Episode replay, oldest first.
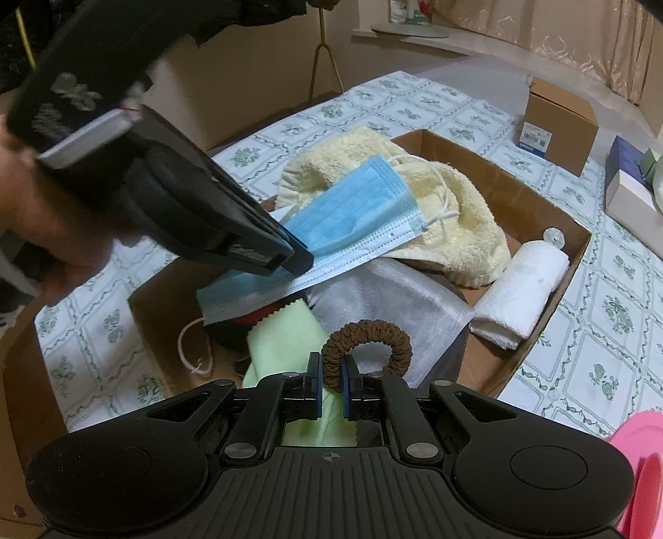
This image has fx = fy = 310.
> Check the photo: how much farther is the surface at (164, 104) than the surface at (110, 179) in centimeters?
90.2 centimetres
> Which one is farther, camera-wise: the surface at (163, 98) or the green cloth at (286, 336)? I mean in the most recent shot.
the surface at (163, 98)
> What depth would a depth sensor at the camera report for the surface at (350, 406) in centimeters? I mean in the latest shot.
9.4 centimetres
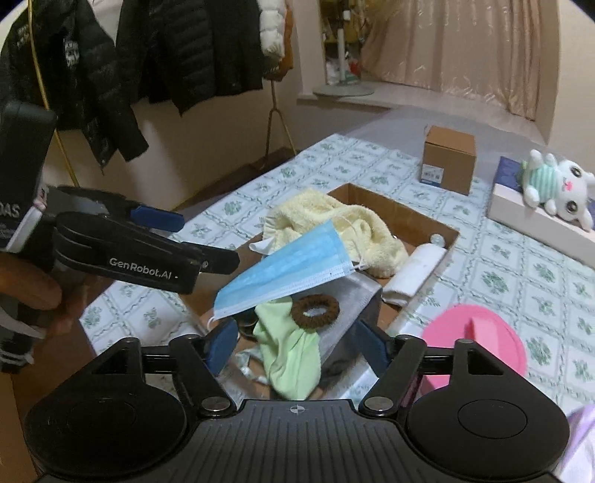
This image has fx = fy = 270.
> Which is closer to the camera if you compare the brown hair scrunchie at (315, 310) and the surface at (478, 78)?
the brown hair scrunchie at (315, 310)
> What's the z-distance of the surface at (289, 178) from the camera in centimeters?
62.4 centimetres
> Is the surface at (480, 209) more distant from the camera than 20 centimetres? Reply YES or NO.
YES
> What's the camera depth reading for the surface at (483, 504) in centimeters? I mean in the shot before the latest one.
3.8 centimetres
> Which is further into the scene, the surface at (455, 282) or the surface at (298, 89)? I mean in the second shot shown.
the surface at (298, 89)
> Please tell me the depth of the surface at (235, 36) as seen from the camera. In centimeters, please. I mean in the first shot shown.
94.5 centimetres
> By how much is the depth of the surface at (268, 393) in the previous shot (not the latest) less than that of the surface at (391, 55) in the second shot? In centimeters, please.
155.0 centimetres
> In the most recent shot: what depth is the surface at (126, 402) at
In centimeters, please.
5.0 centimetres
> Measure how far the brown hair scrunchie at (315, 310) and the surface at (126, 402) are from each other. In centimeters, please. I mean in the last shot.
26.4 centimetres
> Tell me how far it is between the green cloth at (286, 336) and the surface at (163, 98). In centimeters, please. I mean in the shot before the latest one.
129.0 centimetres
